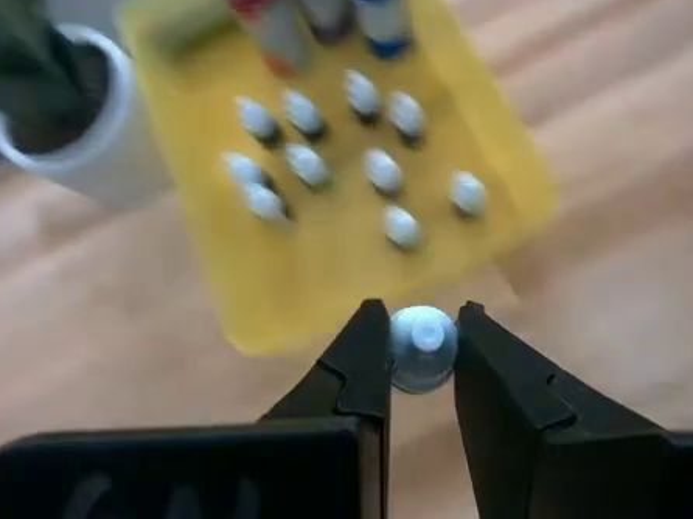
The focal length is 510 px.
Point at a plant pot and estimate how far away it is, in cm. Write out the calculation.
Position in the image: (107, 167)
Opposite edges: (47, 178), (135, 84)
Apparent span = sqrt((135 - 47)^2 + (178 - 84)^2) = 129 px
Real span: about 7.6 cm
Distance from the camera = focal length * real span / apparent span = 510 * 7.6 / 129 = 30.0 cm
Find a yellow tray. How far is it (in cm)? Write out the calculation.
Position in the image: (294, 277)
Opposite edges: (176, 179), (488, 73)
Apparent span = sqrt((488 - 176)^2 + (179 - 73)^2) = 330 px
Real span: about 21.7 cm
Distance from the camera = focal length * real span / apparent span = 510 * 21.7 / 330 = 33.5 cm
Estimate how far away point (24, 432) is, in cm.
32.5
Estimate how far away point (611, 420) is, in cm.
6.1
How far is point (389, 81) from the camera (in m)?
0.355
